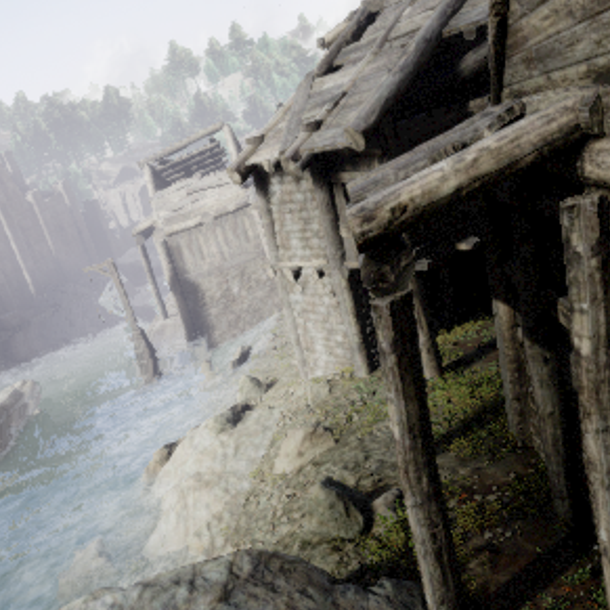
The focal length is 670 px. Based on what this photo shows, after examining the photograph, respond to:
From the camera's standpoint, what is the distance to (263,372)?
946 inches

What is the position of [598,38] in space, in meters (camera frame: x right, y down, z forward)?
(2.37, -2.12, 5.71)

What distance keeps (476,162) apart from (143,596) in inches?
228

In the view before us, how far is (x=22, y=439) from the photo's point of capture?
27.6m

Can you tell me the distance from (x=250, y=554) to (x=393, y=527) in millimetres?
2638

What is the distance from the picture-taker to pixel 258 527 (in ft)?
41.9

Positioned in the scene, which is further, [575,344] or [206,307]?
[206,307]

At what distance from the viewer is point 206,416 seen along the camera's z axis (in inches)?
882

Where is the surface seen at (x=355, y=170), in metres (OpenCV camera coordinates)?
(1.11, -2.93, 15.44)

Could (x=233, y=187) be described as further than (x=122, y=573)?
Yes

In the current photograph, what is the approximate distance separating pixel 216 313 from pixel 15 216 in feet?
112

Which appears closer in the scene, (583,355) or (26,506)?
(583,355)

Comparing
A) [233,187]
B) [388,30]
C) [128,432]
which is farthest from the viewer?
[233,187]

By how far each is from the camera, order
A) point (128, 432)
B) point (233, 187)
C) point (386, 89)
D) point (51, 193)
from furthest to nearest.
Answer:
point (51, 193) > point (233, 187) > point (128, 432) > point (386, 89)

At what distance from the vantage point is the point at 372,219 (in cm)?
641

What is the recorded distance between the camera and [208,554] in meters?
12.8

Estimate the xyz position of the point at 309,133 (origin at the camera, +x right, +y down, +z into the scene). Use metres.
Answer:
(0.08, -3.87, 15.91)

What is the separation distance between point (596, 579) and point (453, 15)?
1185 cm

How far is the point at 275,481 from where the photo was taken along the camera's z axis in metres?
14.2

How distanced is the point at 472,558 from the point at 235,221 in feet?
84.4

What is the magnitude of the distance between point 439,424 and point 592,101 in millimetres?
8548

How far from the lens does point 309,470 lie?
13.5 metres

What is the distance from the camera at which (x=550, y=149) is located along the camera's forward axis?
626 centimetres
